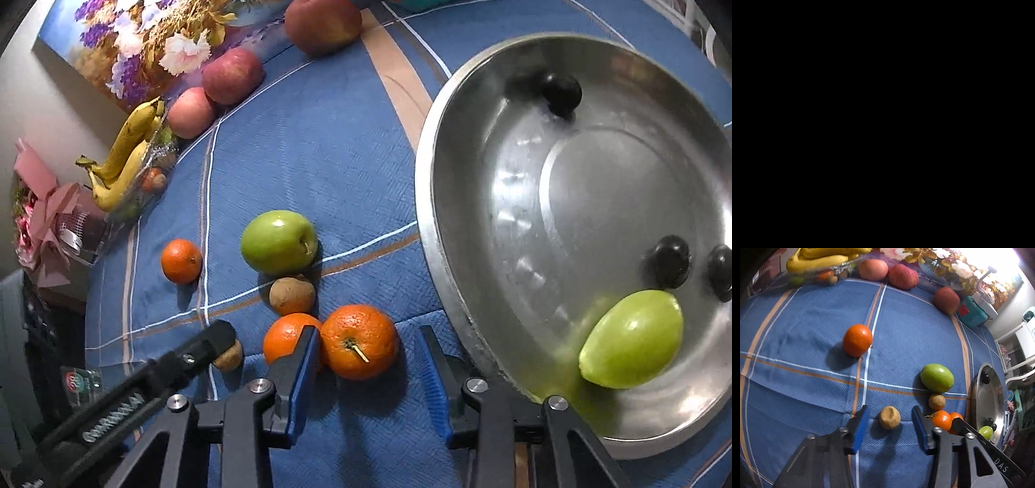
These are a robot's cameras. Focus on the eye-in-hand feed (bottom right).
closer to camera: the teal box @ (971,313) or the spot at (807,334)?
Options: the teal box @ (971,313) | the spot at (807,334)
the spot at (807,334)
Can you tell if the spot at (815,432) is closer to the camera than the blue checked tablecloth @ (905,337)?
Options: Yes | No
Yes
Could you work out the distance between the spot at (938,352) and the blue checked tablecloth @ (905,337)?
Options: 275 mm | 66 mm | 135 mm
66 mm
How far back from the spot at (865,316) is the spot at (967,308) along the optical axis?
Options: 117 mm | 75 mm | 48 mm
75 mm
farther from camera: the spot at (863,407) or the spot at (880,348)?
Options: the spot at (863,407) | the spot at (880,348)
the spot at (880,348)
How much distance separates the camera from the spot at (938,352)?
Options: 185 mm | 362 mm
185 mm
